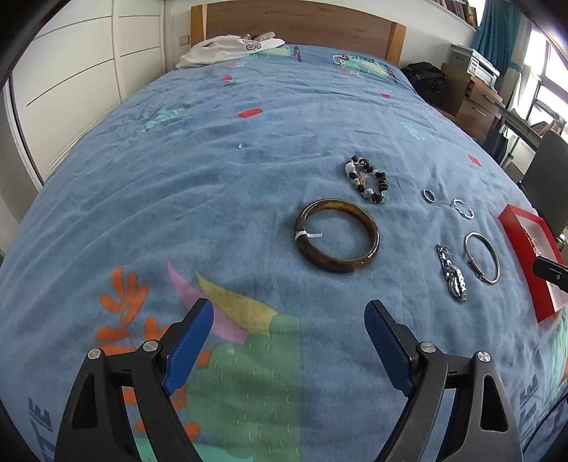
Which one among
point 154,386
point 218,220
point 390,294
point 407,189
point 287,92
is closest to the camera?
point 154,386

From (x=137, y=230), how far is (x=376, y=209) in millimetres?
235

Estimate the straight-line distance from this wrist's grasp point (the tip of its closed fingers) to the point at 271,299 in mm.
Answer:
23

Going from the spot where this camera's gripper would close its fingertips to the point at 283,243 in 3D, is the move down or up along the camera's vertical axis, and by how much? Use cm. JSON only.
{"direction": "up", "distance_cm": 3.4}

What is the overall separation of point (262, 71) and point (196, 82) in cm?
26.0

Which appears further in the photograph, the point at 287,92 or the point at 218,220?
the point at 287,92

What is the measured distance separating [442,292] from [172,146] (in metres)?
0.368

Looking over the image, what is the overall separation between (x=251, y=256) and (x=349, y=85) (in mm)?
717

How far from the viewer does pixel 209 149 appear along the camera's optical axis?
248 mm

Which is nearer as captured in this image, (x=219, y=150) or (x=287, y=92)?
(x=219, y=150)

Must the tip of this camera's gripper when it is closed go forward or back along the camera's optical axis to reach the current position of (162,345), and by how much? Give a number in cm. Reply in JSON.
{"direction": "back", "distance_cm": 6.3}

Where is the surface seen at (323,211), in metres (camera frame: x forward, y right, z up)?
(0.201, 0.033, 0.028)

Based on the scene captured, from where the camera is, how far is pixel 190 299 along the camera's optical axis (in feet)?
0.472

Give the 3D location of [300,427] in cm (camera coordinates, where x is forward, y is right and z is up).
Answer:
(10.2, 0.8, -11.8)

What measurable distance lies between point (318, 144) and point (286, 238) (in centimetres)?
16.5

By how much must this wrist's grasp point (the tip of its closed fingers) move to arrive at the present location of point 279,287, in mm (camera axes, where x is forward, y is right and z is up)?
(24, -6, 2)

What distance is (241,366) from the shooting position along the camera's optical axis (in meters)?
0.122

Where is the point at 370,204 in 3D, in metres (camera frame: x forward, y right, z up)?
(0.213, 0.085, 0.039)

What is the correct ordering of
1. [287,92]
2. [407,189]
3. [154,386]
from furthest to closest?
[287,92] → [407,189] → [154,386]

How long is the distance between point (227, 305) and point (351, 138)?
288 mm

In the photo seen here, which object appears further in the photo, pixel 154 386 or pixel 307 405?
pixel 307 405

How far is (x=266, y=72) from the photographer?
0.606 metres

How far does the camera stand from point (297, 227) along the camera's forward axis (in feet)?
0.593

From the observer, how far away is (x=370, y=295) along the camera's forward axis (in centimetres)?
15.7

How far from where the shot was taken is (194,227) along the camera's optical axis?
17.5cm

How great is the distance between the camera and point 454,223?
0.213 meters

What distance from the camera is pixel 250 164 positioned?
23.1cm
